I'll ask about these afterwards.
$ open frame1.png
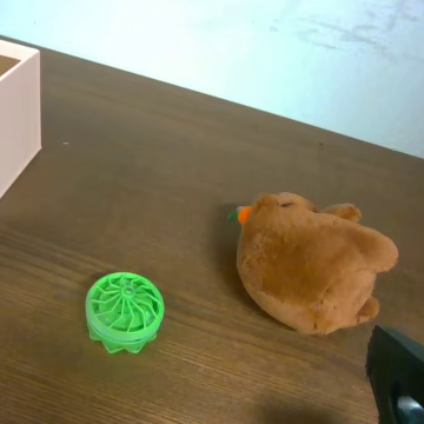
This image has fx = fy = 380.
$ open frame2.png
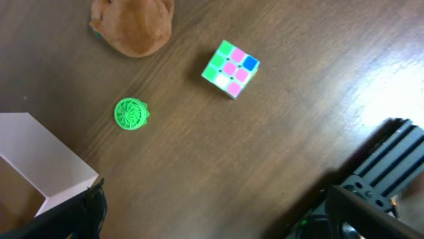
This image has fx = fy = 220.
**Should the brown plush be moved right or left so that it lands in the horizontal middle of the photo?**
Right

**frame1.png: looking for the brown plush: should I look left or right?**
Right

